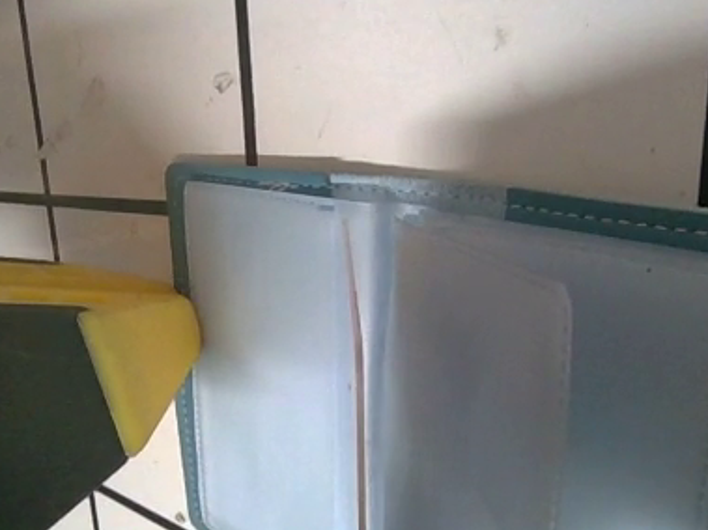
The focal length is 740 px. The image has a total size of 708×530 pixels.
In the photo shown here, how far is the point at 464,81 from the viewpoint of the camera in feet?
0.435

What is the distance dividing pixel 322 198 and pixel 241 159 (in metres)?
0.031

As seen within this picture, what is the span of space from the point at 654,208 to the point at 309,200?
7.0 centimetres

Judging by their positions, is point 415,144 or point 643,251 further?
point 415,144

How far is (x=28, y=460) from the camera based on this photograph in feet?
0.482

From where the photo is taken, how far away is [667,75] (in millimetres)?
110

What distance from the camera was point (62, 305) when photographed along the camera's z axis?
0.498ft

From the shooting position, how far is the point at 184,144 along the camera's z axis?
0.616 ft

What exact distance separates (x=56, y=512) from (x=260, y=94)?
3.96 inches

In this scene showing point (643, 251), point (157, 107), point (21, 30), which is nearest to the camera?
point (643, 251)

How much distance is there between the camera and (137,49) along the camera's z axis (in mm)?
194

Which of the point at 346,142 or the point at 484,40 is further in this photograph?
the point at 346,142

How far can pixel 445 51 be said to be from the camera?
134mm

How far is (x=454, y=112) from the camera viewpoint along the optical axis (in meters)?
0.135

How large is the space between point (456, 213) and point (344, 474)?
2.51 inches

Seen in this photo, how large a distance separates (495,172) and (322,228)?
0.129 ft

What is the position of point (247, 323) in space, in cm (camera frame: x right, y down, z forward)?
(-2.5, 1.4, 17.2)

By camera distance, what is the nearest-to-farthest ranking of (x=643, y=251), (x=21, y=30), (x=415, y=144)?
(x=643, y=251)
(x=415, y=144)
(x=21, y=30)

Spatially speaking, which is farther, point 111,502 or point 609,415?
point 111,502

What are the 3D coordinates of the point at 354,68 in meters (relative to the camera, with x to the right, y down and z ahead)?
(0.000, -0.038, 0.148)

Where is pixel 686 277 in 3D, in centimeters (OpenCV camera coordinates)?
(4.9, 0.2, 10.8)

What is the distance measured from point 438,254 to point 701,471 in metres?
0.057

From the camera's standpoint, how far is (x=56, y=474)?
150mm
